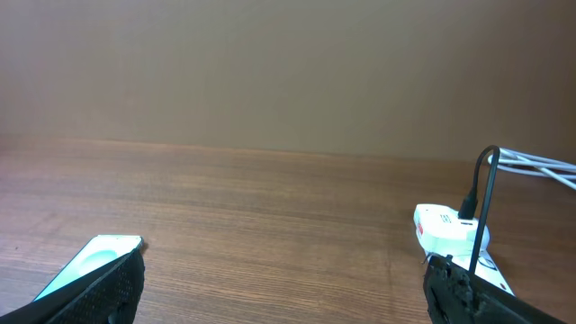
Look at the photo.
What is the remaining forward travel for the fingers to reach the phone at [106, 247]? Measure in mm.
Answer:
207mm
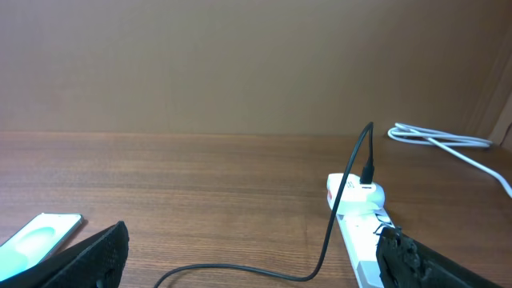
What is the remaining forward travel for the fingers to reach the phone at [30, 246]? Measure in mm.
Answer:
160mm
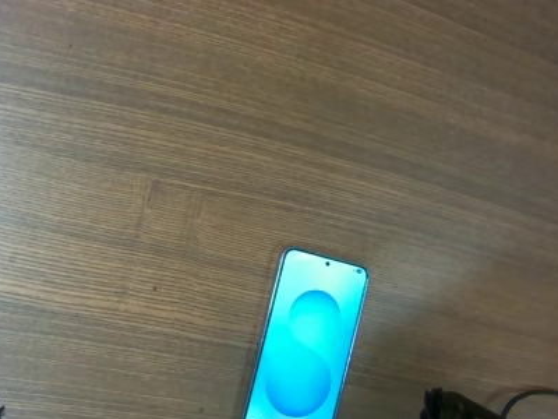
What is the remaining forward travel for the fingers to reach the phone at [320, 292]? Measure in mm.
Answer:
218mm
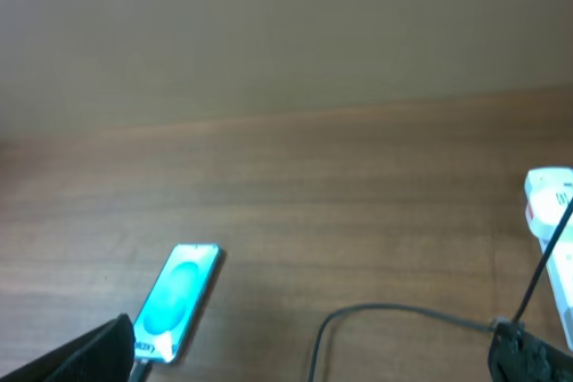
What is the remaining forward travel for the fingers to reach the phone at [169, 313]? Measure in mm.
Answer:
246mm
